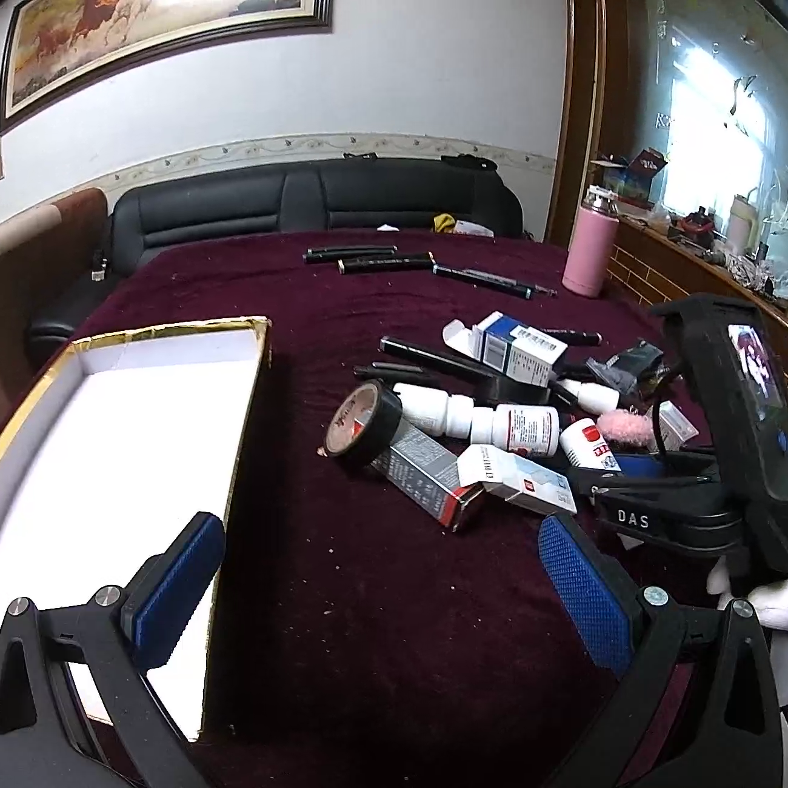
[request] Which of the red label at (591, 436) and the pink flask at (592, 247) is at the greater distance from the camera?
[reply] The pink flask.
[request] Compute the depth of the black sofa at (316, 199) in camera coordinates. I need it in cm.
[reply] Around 129.0 cm.
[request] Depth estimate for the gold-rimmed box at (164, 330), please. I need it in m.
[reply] Around 0.319 m.
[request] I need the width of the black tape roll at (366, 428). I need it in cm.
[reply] Around 5.8 cm.
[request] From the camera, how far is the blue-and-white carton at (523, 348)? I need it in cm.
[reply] Around 29.9 cm.
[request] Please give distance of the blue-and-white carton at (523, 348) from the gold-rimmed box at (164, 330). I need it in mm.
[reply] Around 339 mm.
